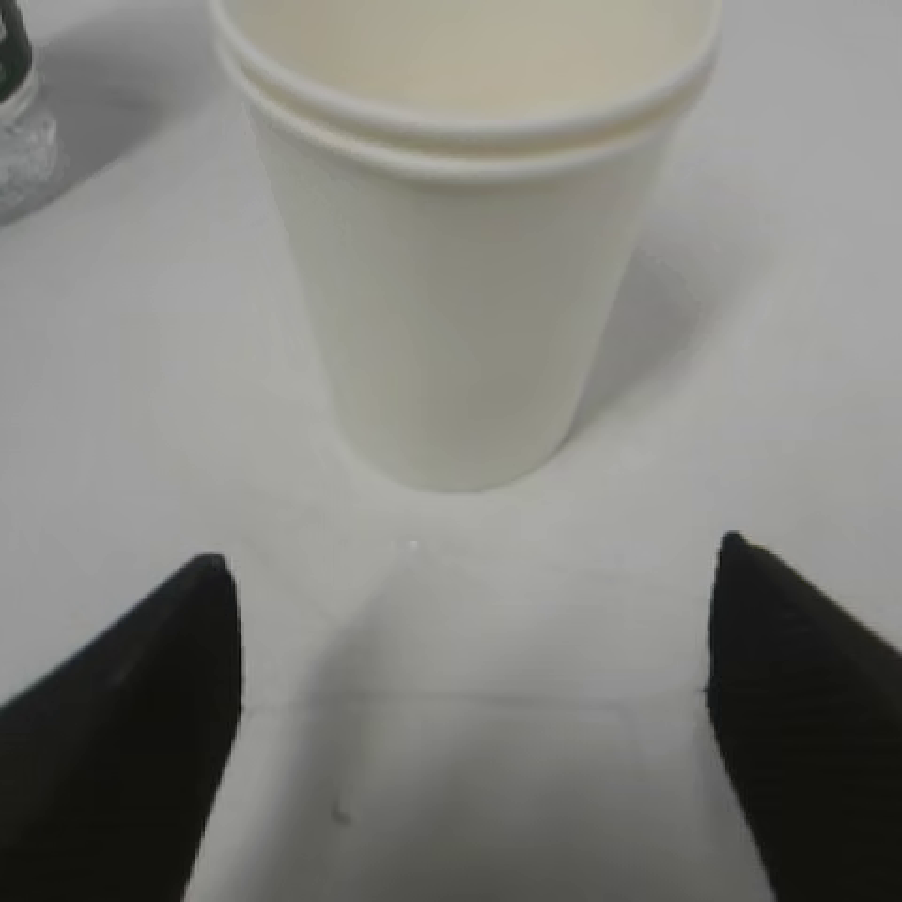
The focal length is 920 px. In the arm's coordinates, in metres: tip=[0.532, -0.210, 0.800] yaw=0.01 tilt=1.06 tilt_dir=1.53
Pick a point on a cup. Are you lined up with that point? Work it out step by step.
Cup: pixel (466, 311)
Spot straight below the gripper: (450, 722)
Gap right in the image ≈ -0.002 m
Gap up in the image ≈ 0.048 m
Image right, in the arm's axes = (cos(yaw), sin(yaw)) = (cos(0.01), sin(0.01)) = (1.000, 0.010)
Image up, in the arm's axes = (-sin(yaw), cos(yaw)) = (-0.010, 1.000)
Move = gap right * image right + gap up * image up = -0.002 * (1.000, 0.010) + 0.048 * (-0.010, 1.000) = (-0.002, 0.048) m
New position = tip + move = (0.532, -0.210) + (-0.002, 0.048) = (0.530, -0.162) m
Length of the move = sqrt((-0.002)^2 + 0.048^2) = 0.048 m
Lined up (within 0.02 m)? 0.048 >= 0.02, so no
